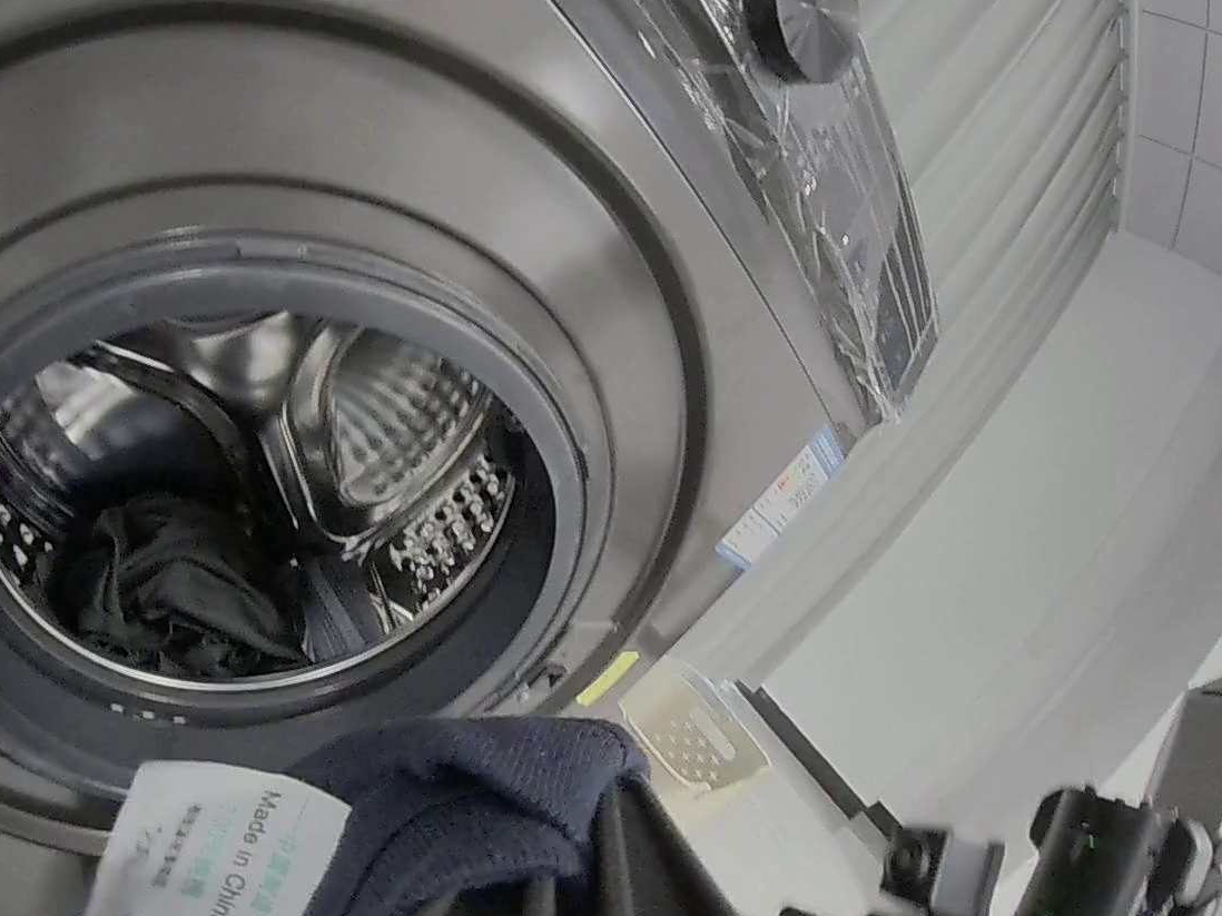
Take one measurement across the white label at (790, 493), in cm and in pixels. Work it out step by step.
Physical size ≈ 11.3 cm
Opposite edges: (729, 562), (837, 442)
Apparent size = √((837 - 729)² + (562 - 442)²) = 161 px
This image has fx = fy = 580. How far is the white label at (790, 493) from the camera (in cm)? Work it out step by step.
Distance = focal length · physical size / apparent size = 580 · 11.3 / 161 = 40.7 cm
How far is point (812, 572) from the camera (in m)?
2.232
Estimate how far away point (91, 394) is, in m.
0.391
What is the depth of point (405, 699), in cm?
35.5
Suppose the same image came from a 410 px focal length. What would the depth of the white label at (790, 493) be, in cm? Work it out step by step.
Distance = focal length · physical size / apparent size = 410 · 11.3 / 161 = 28.8 cm
